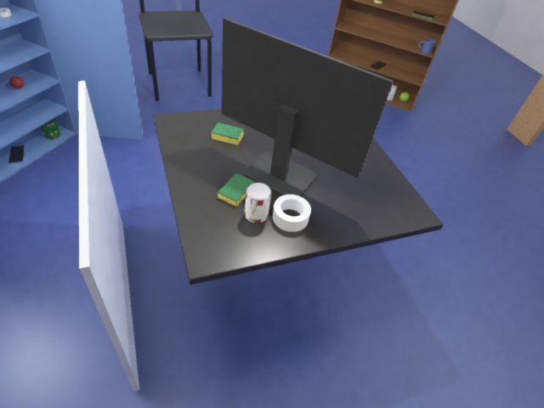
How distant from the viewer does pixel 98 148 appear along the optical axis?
4.698 ft

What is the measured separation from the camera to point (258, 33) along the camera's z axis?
108.3 centimetres

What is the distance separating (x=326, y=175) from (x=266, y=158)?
228 millimetres

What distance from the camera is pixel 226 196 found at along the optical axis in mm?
1236

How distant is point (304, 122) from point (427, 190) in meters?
1.504

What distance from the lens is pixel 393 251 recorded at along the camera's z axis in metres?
2.029

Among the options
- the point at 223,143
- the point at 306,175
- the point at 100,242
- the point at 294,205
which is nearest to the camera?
the point at 100,242

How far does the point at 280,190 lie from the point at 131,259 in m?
0.917

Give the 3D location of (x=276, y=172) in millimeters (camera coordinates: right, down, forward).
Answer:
(16, -107, 1334)

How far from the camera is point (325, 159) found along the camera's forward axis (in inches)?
47.92

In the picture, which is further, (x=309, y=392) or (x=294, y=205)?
(x=309, y=392)

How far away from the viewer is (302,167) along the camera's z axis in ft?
4.596

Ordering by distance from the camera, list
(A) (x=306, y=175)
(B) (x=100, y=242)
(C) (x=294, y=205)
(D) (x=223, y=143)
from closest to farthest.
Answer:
(B) (x=100, y=242) → (C) (x=294, y=205) → (A) (x=306, y=175) → (D) (x=223, y=143)

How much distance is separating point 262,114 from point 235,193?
0.271 m

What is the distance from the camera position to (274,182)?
1329mm

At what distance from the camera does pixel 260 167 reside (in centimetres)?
137.6

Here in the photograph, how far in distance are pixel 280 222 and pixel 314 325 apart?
28.07 inches

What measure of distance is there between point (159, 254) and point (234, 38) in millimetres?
1112

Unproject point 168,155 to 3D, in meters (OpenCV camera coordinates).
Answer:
(-0.369, -0.172, 1.379)

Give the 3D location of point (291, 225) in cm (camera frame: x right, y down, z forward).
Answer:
(6.1, 6.6, 117.5)

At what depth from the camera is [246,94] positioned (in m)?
1.238

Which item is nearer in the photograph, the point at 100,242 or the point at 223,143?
the point at 100,242
